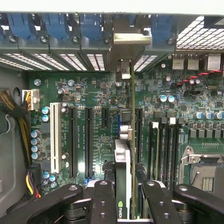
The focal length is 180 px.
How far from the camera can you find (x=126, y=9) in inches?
3.08

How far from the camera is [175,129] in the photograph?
8.98 inches

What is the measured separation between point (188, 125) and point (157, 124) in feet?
0.159

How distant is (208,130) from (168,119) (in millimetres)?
55

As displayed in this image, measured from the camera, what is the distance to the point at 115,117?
0.760ft

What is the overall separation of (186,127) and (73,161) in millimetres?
151

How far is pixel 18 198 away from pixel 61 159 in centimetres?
6.6

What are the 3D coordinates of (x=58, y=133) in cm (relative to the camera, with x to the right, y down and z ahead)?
(-6.5, 2.6, 22.4)

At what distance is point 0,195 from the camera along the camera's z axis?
18.1cm

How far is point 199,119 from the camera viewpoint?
0.232 metres

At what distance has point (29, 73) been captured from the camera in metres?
0.226

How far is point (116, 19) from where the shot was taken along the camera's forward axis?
111mm

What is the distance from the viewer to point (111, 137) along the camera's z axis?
0.234 m

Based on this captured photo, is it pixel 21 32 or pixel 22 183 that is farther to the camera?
pixel 22 183

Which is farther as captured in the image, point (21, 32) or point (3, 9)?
point (21, 32)

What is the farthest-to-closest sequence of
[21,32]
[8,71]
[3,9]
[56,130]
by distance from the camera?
[56,130], [8,71], [21,32], [3,9]

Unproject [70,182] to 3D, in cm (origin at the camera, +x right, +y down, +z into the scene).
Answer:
(-5.4, 9.2, 23.8)
